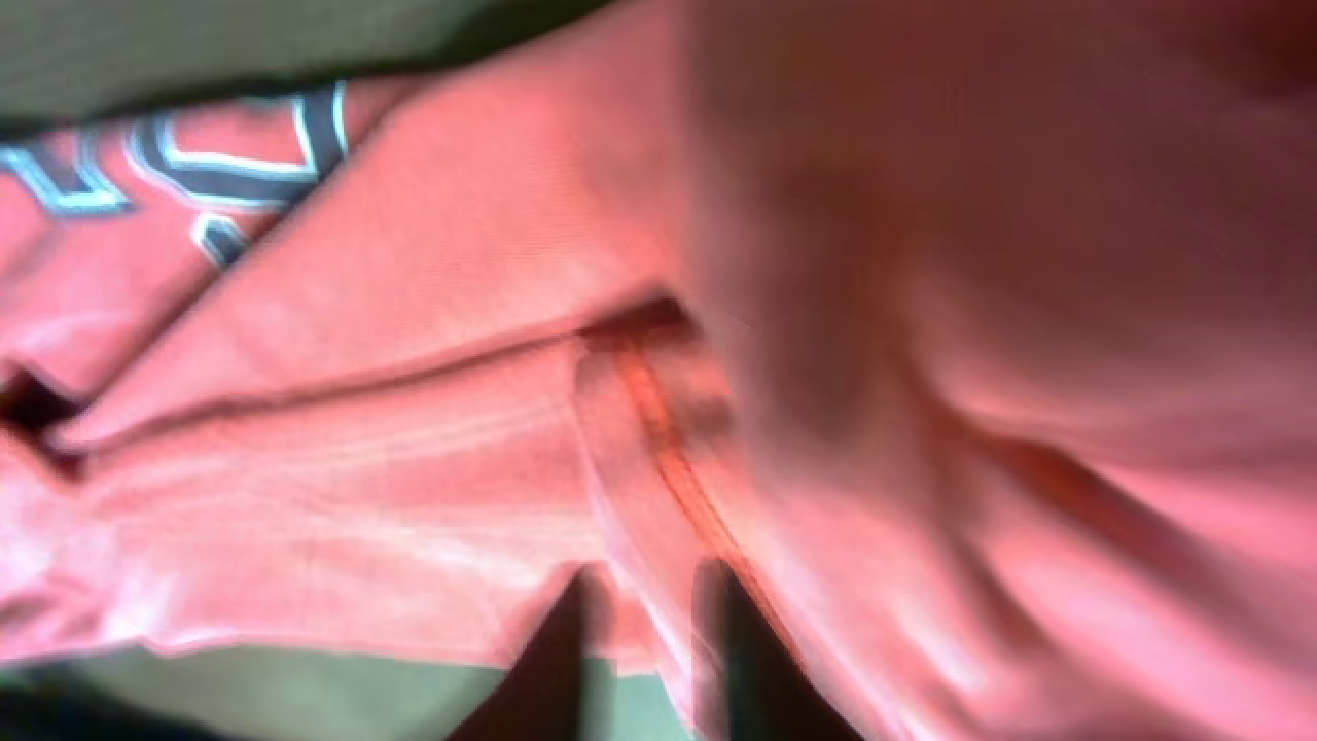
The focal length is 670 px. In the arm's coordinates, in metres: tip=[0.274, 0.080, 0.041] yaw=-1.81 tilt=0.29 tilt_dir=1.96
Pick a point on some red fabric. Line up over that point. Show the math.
Red fabric: at (972, 237)
Spot straight below the gripper: (701, 438)
Error right in the image ≈ 0.038 m
Error up in the image ≈ 0.044 m
Image right, in the arm's axes = (cos(yaw), sin(yaw)) = (cos(-1.81), sin(-1.81)) = (-0.237, -0.972)
Image up, in the arm's axes = (-sin(yaw), cos(yaw)) = (0.972, -0.237)
Move = error right × image right + error up × image up = 0.038 × (-0.237, -0.972) + 0.044 × (0.972, -0.237) = (0.034, -0.047) m
Target = tip + move = (0.274, 0.080) + (0.034, -0.047) = (0.308, 0.033) m
Length of the move = √(0.034² + (-0.047)²) = 0.058 m
Lined up before the move (within 0.02 m)? 0.058 ≥ 0.02, so no
